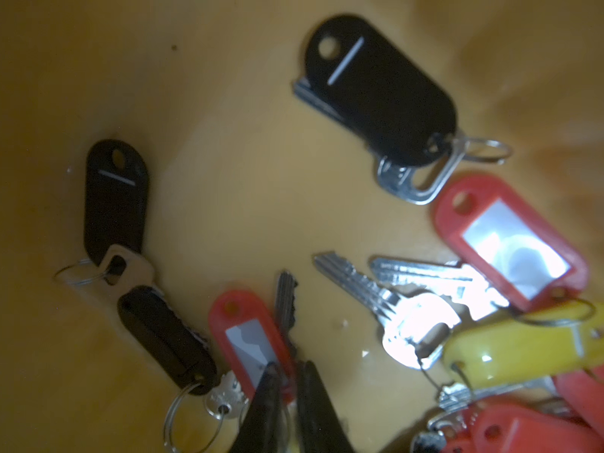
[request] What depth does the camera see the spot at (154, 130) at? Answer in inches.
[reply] 3.4 in
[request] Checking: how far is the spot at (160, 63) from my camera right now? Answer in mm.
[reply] 82 mm
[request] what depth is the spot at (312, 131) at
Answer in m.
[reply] 0.082 m
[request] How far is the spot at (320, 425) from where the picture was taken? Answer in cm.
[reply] 6.4 cm
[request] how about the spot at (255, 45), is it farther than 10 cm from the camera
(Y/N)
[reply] N
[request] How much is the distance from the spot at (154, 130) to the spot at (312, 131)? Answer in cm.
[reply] 5.5 cm
